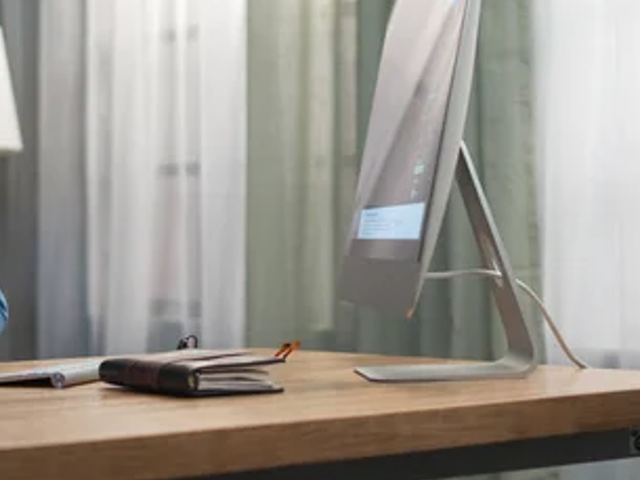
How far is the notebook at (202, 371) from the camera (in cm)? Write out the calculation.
Edge pixels: (99, 363), (283, 363)
Actual size ≈ 16.1 cm
Apparent size = 283 − 99 = 184 px
Focal length ≈ 1460 px
Distance from the camera = focal length × actual size ÷ apparent size = 1460 × 16.1 ÷ 184 = 127.8 cm
